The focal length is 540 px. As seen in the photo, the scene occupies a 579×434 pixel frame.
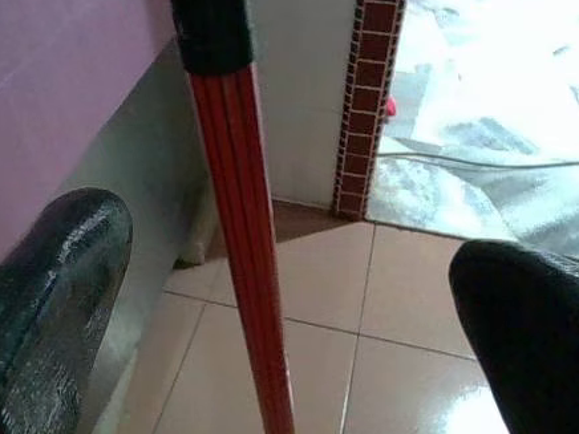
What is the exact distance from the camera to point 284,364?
306 millimetres

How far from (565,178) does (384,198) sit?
427 mm

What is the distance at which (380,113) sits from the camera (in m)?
0.977

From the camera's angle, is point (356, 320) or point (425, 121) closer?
point (356, 320)

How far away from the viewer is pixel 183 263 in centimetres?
106.9

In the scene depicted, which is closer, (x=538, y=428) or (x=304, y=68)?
(x=538, y=428)

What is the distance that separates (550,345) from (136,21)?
0.696 metres

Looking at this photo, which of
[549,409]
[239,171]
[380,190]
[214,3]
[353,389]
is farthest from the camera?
[380,190]

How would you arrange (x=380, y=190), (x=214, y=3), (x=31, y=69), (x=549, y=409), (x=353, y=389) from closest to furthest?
(x=549, y=409) → (x=214, y=3) → (x=31, y=69) → (x=353, y=389) → (x=380, y=190)

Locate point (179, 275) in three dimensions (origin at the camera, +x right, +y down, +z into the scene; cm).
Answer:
(-21.5, 11.4, 104.9)

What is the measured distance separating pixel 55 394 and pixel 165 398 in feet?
2.888

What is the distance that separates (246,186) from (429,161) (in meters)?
1.177

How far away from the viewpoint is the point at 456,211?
119.6 centimetres

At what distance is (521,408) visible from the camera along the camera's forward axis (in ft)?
0.278

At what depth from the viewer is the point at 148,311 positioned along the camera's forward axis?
0.881 m

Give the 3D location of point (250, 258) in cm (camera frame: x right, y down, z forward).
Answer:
(-1.6, 1.7, 22.2)

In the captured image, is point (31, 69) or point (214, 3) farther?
point (31, 69)

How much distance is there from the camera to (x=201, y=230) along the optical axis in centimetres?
105.8

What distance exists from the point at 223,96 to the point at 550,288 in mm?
110

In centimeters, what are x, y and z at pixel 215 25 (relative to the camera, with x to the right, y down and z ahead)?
(-2.0, -5.2, 14.5)

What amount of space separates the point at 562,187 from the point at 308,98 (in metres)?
0.653

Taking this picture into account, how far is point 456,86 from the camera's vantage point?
1.531 m

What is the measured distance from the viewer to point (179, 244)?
99.5cm
